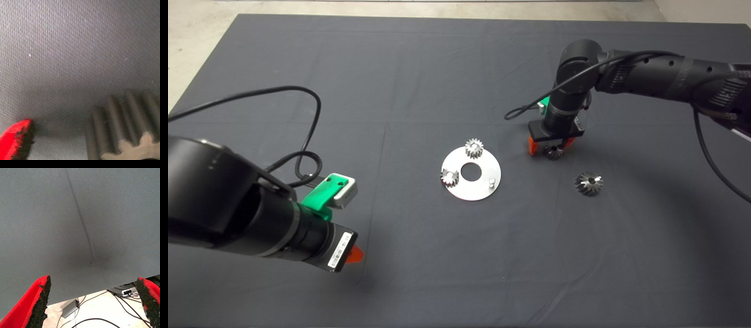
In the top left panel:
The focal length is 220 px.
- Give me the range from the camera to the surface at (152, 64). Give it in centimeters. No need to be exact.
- 9 centimeters
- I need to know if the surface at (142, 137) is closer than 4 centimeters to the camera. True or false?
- False
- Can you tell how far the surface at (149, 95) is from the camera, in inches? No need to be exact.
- 4 inches
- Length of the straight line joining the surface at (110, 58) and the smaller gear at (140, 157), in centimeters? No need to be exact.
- 4 centimeters
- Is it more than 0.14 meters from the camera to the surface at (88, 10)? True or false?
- False
